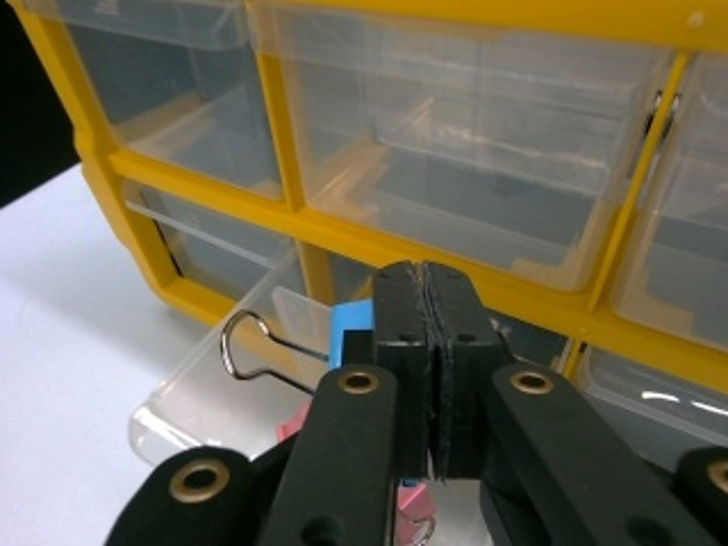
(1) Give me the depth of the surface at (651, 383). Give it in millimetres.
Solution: The surface at (651, 383) lies at roughly 157 millimetres from the camera.
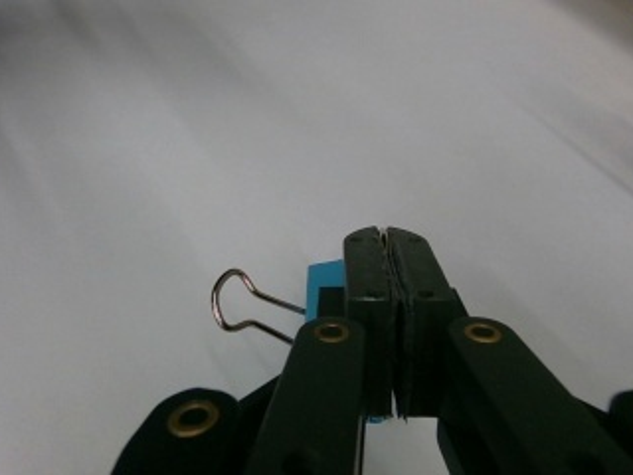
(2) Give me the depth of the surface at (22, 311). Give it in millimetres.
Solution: The surface at (22, 311) lies at roughly 160 millimetres from the camera.
